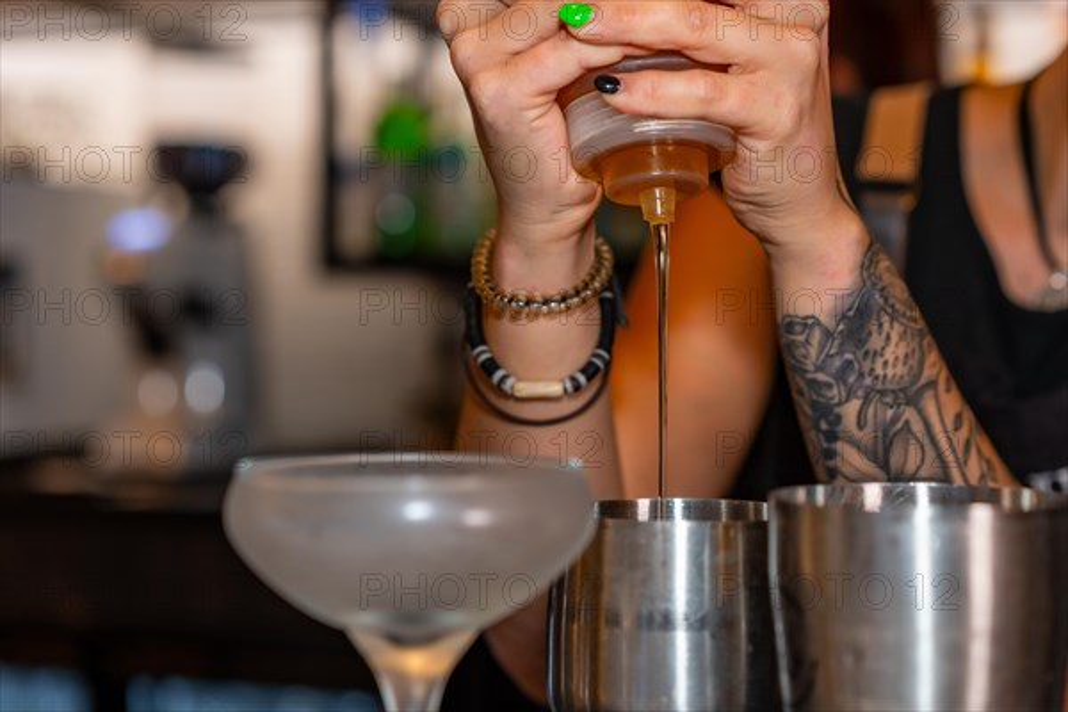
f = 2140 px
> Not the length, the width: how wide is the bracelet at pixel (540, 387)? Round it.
The bracelet at pixel (540, 387): about 7 centimetres.
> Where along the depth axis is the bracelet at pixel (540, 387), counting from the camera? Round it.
Estimated at 102 centimetres.
